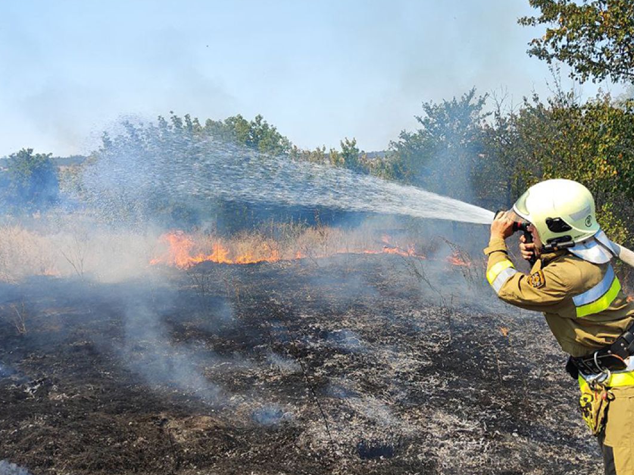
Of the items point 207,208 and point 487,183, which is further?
point 207,208

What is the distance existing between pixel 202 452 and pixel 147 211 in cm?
1233

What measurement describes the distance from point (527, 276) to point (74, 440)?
3.84m

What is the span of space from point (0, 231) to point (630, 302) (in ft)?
49.5

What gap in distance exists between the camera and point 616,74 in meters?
7.99

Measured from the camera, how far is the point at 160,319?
7673mm

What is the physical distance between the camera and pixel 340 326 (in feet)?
23.7

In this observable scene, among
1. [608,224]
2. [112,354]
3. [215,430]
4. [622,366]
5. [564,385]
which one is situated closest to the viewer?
[622,366]

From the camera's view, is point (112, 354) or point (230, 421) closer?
point (230, 421)

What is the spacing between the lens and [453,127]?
1477 centimetres

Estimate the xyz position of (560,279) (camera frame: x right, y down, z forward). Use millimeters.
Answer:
(1341, 232, 2566)

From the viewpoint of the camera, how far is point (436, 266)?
1155 centimetres

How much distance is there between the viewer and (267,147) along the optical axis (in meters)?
18.6

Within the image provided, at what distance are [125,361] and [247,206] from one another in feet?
35.3

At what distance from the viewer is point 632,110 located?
789cm

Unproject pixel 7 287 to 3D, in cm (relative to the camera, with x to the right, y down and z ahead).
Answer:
(-601, 97, 1002)

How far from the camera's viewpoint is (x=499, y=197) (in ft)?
44.1

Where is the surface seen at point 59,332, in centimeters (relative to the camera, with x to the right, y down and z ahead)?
(-354, 132, 705)

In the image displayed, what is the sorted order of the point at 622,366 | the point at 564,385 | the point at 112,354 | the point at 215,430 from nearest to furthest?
the point at 622,366
the point at 215,430
the point at 564,385
the point at 112,354

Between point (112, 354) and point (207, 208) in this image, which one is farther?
point (207, 208)

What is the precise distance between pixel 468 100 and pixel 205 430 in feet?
43.5

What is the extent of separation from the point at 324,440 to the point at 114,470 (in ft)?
5.30

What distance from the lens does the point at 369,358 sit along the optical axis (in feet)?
19.5
